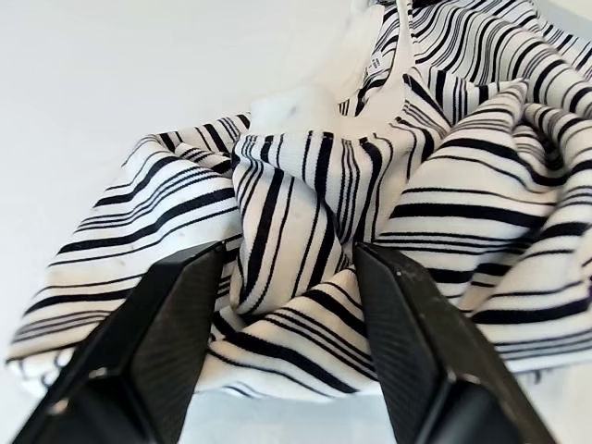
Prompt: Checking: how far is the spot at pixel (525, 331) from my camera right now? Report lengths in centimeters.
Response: 7.4cm.

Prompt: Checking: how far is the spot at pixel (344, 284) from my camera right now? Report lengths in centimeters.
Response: 9.2cm.

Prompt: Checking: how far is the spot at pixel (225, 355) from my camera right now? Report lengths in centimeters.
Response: 8.2cm.

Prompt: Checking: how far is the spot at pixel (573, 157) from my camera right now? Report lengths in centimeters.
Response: 9.3cm.

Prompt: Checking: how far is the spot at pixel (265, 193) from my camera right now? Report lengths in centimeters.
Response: 9.9cm.

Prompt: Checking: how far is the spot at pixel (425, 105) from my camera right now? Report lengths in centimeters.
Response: 13.8cm.

